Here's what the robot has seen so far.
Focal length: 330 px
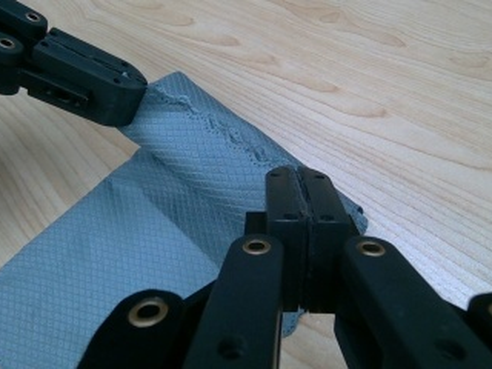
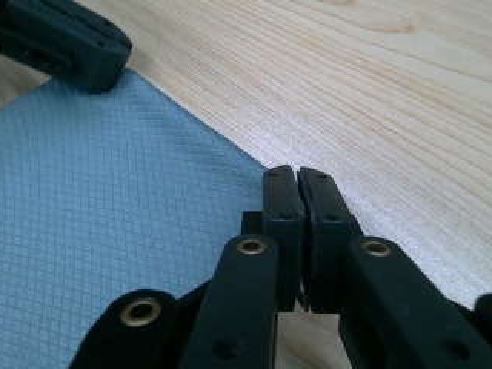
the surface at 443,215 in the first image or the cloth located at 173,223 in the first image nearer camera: The surface at 443,215 in the first image
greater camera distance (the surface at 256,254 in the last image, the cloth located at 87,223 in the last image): The cloth located at 87,223 in the last image
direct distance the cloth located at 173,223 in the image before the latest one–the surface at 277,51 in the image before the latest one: 137 mm
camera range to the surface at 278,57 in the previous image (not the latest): 223 mm
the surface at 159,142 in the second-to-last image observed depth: 143 mm
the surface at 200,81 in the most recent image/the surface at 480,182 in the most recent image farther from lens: The surface at 200,81 in the most recent image
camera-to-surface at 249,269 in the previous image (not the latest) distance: 63 mm
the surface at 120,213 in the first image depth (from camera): 177 mm
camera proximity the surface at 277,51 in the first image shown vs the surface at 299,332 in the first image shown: The surface at 299,332 in the first image shown
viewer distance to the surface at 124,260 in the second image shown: 114 mm
